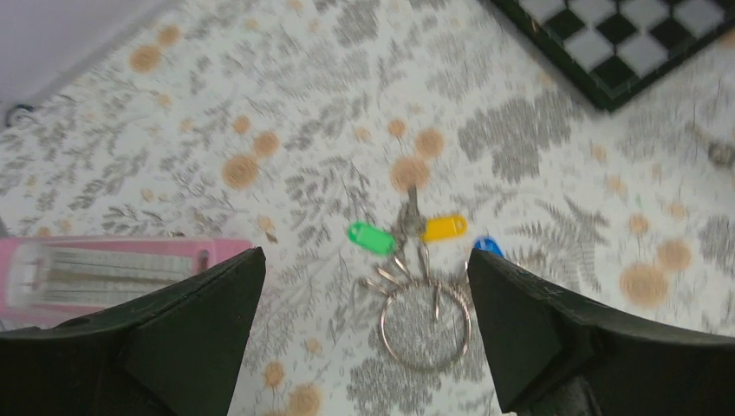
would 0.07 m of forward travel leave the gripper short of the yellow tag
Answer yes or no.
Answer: yes
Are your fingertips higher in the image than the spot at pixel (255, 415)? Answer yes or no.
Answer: yes
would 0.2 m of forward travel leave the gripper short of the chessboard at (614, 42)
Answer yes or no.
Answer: yes
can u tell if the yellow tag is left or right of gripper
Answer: right
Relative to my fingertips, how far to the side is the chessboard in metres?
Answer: right 0.249 m
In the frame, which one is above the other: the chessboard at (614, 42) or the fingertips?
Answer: the chessboard at (614, 42)
